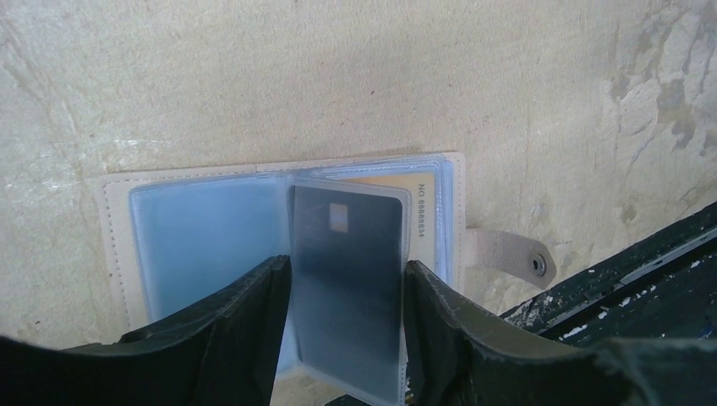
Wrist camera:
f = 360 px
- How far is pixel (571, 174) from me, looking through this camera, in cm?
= 21.1
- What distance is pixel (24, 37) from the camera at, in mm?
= 122
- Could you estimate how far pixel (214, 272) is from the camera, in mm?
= 155
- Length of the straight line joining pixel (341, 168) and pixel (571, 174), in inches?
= 5.5
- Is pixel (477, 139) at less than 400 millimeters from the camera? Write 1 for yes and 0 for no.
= 1
